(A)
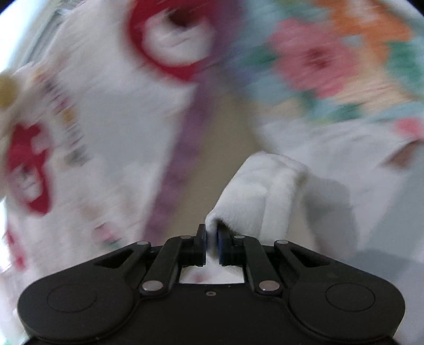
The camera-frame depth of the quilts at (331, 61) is 22.9 centimetres.
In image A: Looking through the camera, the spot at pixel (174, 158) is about 31.5 centimetres away.
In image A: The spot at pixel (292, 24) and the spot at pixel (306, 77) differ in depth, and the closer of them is the spot at pixel (292, 24).
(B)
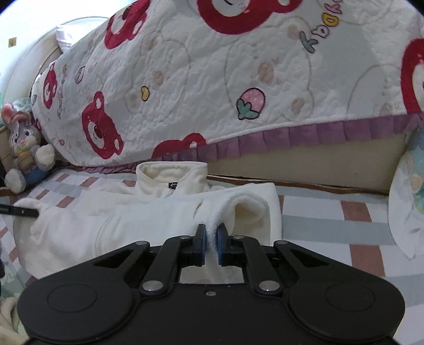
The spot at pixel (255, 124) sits 41.3 centimetres from the camera.
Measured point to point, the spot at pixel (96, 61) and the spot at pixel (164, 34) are 29.2 centimetres apart.
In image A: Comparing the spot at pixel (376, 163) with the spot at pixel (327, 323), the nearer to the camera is the spot at pixel (327, 323).
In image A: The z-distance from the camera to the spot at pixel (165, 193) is 34.3 centimetres.
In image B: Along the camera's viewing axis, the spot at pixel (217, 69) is 38.0 centimetres out.
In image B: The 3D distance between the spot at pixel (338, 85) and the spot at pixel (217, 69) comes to 25.8 centimetres.
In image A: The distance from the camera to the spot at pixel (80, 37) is 23.2 centimetres.
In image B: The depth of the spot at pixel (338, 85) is 29.2 centimetres.
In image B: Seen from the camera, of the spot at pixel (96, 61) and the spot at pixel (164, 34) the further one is the spot at pixel (96, 61).
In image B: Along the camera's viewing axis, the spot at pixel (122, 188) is 49.0 centimetres out.
